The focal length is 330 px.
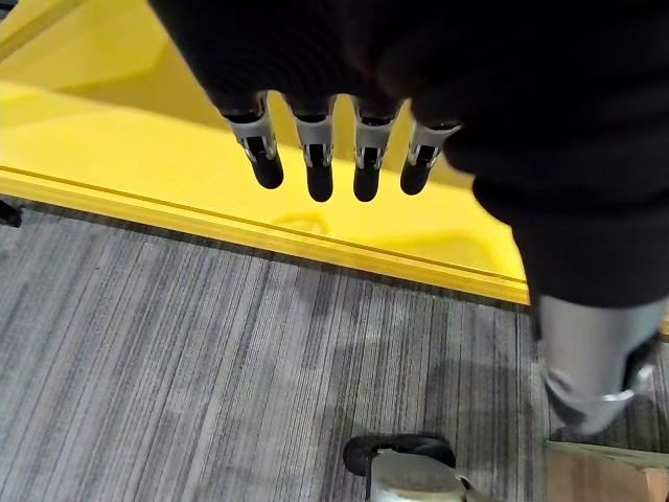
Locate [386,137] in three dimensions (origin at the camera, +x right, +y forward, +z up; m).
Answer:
(0.018, 0.128, 0.052)

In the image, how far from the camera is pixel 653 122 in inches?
1.87

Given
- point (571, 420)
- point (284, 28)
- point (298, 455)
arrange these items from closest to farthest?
point (284, 28), point (571, 420), point (298, 455)

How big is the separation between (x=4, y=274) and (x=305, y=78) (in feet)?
2.431

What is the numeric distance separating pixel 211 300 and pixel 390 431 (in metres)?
0.383

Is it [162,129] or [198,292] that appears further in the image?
[198,292]

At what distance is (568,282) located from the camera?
7.1cm

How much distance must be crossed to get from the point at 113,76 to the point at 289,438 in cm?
58.7

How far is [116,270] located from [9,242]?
190 mm

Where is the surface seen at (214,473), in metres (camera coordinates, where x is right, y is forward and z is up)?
(-0.195, 0.507, -0.314)

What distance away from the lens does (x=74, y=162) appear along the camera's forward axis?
0.398 metres

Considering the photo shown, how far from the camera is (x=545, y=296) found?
0.256 ft

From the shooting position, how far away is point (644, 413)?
60.6 cm

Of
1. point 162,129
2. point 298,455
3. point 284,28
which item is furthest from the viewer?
point 298,455

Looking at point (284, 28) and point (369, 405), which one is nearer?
point (284, 28)

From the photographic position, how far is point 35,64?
43.5 cm

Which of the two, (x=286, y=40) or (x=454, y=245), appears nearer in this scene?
(x=286, y=40)

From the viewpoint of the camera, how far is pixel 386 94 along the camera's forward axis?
73 mm

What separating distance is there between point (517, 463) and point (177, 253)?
704 millimetres

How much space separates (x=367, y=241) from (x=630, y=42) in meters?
0.383

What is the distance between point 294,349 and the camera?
22.57 inches

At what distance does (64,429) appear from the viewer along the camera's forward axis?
49.9 centimetres

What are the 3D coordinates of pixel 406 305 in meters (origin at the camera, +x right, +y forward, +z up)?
(0.123, 0.620, -0.069)
